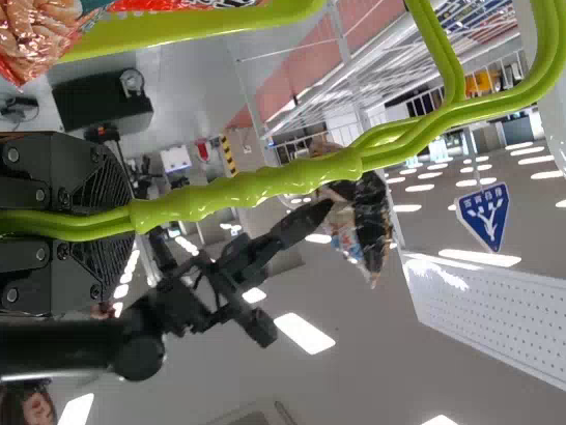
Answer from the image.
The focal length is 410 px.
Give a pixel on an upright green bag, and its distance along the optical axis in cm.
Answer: Not in the image.
